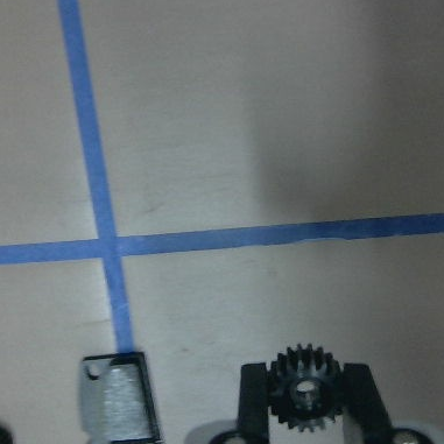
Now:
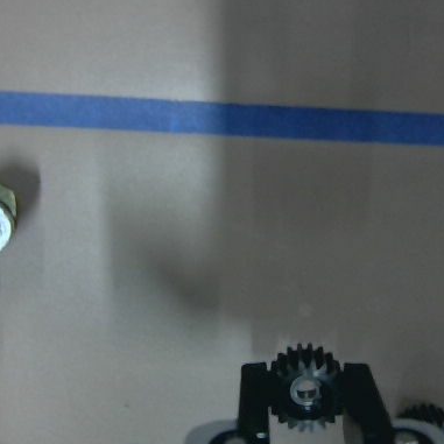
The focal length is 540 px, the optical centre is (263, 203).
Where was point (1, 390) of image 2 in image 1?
out of view
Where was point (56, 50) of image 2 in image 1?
out of view
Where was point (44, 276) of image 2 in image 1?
out of view
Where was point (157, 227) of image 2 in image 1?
out of view
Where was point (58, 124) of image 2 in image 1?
out of view
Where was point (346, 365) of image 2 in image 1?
on the gripper
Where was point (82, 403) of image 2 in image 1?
out of view
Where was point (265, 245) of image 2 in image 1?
out of view
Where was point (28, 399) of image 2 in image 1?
out of view
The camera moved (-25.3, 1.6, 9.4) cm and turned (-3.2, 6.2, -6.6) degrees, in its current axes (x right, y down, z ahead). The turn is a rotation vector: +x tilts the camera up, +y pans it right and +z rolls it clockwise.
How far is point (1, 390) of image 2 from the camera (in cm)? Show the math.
Same point in image 1: out of view, so can't triangulate
Estimated depth ≈ 18.3 cm
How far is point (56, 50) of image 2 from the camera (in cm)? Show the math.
Same point in image 1: out of view, so can't triangulate
Estimated depth ≈ 16.0 cm
